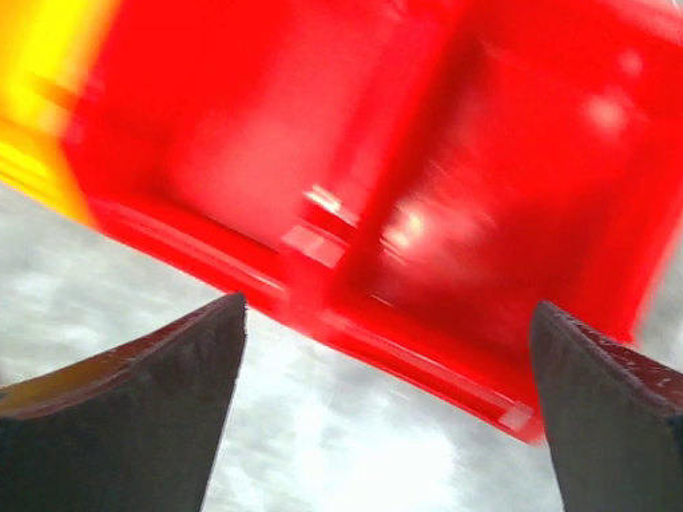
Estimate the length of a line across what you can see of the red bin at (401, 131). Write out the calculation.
Physical size ≈ 24.8 cm
Edges: (122, 8), (666, 252)
Size in the image = √((666 − 122)² + (252 − 8)²) = 596 px
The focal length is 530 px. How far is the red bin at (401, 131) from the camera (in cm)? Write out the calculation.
Depth = focal length × physical size ÷ size in the image = 530 × 24.8 ÷ 596 = 22.1 cm
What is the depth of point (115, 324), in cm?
28.9
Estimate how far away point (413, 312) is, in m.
0.272
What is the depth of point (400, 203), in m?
0.273
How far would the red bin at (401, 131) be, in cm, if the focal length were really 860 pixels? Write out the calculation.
Depth = focal length × physical size ÷ size in the image = 860 × 24.8 ÷ 596 = 35.8 cm
